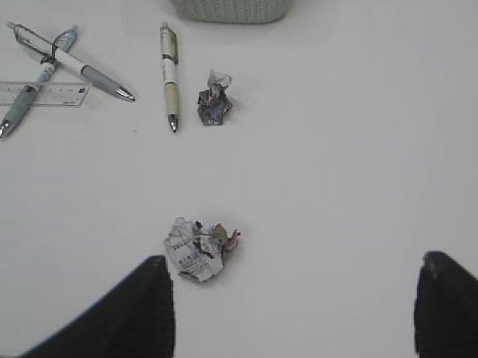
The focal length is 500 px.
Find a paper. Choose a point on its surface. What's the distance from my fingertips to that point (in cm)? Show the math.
Where the fingertips would meet: at (293, 267), depth: about 12.1 cm
Paper: at (199, 249), depth: about 34.1 cm
Forward = object depth - fingertip depth = 34.1 - 12.1 = 22.0 cm
Right of the fingertips: about -6.6 cm
Down from the fingertips: about 3.4 cm
Total distance = sqrt(forward^2 + right^2 + down^2) = sqrt(22.0^2 + (-6.6)^2 + 3.4^2) = 23.2 cm
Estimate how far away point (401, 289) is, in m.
0.354
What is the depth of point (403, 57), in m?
0.501
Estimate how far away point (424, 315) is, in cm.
11.3
